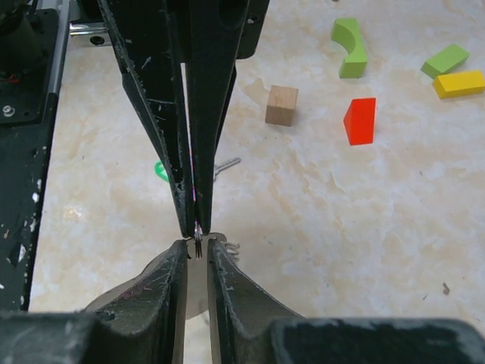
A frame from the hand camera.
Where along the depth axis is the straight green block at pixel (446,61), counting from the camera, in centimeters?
41.6 cm or so.
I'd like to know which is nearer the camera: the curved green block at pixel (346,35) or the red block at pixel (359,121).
Should be the red block.
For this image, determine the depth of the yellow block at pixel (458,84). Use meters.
0.401 m.
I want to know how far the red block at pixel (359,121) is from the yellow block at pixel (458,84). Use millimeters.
I get 134 mm.
